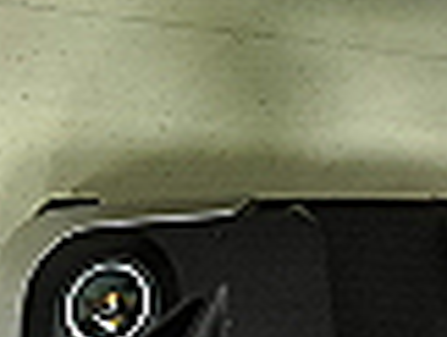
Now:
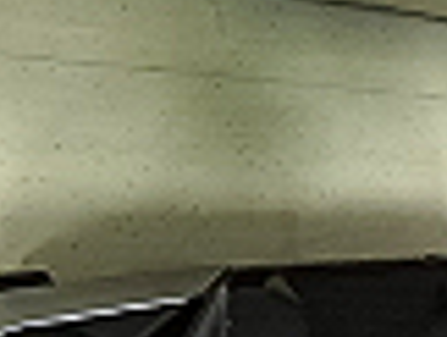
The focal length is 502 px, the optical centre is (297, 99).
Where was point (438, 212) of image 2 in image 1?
[444, 165]
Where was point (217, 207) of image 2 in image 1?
[241, 152]
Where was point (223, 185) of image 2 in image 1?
[246, 133]
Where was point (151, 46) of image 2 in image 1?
[181, 4]
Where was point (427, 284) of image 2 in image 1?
[430, 218]
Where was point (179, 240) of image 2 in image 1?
[207, 180]
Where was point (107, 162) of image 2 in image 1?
[143, 109]
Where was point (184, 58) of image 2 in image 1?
[212, 15]
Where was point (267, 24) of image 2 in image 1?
out of view
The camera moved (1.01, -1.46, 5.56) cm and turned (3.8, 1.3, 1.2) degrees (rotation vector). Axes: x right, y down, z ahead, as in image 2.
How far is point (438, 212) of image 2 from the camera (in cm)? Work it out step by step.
Same point in image 1: (444, 165)
Lens distortion: small
Without the rotation = (444, 165) rotated by (-3.8, -1.3, -1.2) degrees = (435, 196)
Parallax in y = 196 - 212 = -16 px
Pixels from centre = 196 - 99 = 97 px
Depth = (focal length * move down - pixels from centre * move ahead) / parallax = (502 * (-1.46) - 97 * 5.56) / (-16) = (-732.92 - 539.32) / (-16) = -1272.24 / (-16) = 79.5 cm
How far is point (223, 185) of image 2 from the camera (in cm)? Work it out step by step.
Same point in image 1: (246, 133)
Lens distortion: small
Without the rotation = (246, 133) rotated by (-3.8, -1.3, -1.2) degrees = (235, 168)
Parallax in y = 168 - 185 = -17 px
Pixels from centre = 168 - 99 = 69 px
Depth = (focal length * move down - pixels from centre * move ahead) / parallax = (502 * (-1.46) - 69 * 5.56) / (-17) = (-732.92 - 383.64) / (-17) = -1116.56 / (-17) = 65.7 cm
